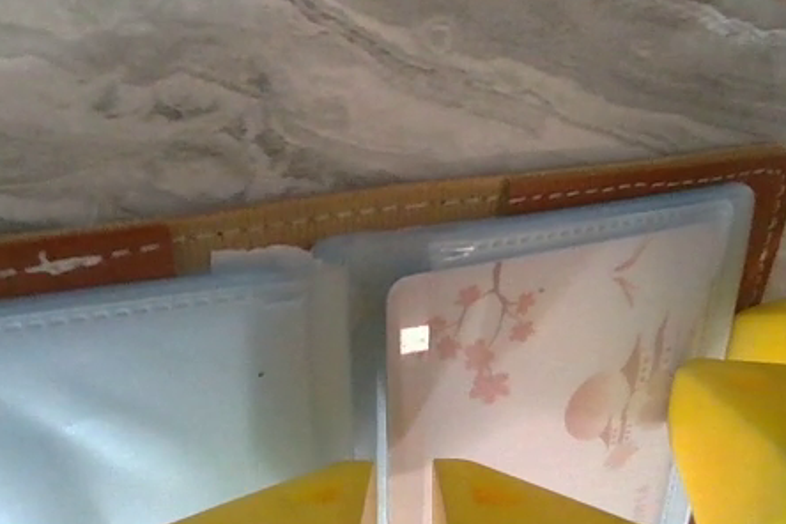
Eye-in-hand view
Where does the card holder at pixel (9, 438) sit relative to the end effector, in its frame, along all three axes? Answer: Left: 4.5 cm, up: 1.7 cm, back: 0.8 cm.
